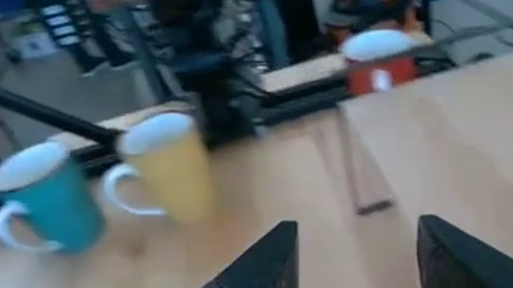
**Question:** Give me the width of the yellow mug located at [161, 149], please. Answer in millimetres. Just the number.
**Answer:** 108

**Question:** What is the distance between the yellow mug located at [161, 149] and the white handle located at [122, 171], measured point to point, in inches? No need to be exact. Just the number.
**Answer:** 2

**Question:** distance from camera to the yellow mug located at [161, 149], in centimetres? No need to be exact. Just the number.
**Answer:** 52

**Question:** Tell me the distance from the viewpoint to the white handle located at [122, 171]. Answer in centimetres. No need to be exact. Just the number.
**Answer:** 53

